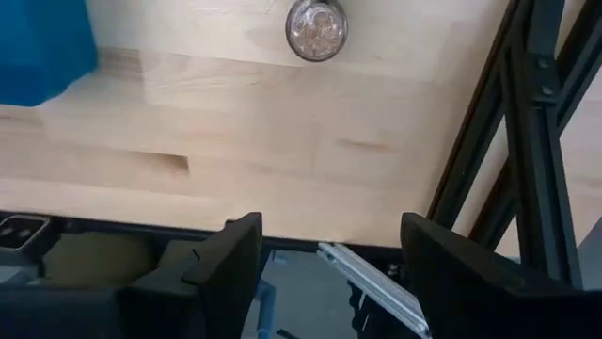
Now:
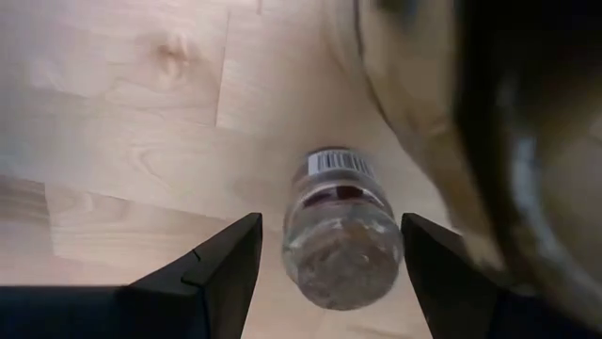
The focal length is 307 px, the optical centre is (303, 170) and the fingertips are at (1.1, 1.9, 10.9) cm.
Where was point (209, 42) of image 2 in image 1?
out of view
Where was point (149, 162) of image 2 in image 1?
[197, 24]
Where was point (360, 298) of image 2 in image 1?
[327, 45]
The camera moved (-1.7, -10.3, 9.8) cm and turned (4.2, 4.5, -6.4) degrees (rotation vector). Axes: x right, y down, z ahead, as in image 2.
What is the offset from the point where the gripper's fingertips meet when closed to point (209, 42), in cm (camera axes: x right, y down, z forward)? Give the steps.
In image 1: out of view, so can't triangulate
Depth by eye ≈ 11.9 cm
Right of the camera = (x − centre x) × depth ÷ focal length = (209 − 303) × 11.9 ÷ 307 = -3.6 cm
Down from the camera = (y − centre y) × depth ÷ focal length = (42 − 170) × 11.9 ÷ 307 = -5.0 cm
From the fingertips = (right, down, depth) − fingertips = (-3.6, -5.0, 11.9) − (1.1, 1.9, 10.9) = (-4.7, -6.9, 1.0) cm
If I closed now, would that point be between the fingertips? no
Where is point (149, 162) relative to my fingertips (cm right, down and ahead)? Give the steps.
In image 1: (197, 24)
Lens distortion: small
Corrected for the turn = (197, 24) rotated by (-4.2, -4.5, 6.4) degrees = (189, 35)
Shift in y = 35 − 162 = -127 px
Pixels from centre = 35 − 170 = -135 px
Depth = (focal length × move down − pixels from centre × move ahead) ÷ shift = (307 × (-10.3) − (-135) × 9.8) ÷ (-127) = (-3162.1 − (-1323)) ÷ (-127) = -1839.1 ÷ (-127) = 14.5 cm
Right of the camera = (x − centre x) × depth ÷ focal length = (149 − 303) × 14.5 ÷ 307 = -7.3 cm
Down from the camera = (y − centre y) × depth ÷ focal length = (162 − 170) × 14.5 ÷ 307 = -0.4 cm
From the fingertips = (right, down, depth) − fingertips = (-7.3, -0.4, 14.5) − (1.1, 1.9, 10.9) = (-8.4, -2.3, 3.6) cm
If I closed now, would that point be between the fingertips? no
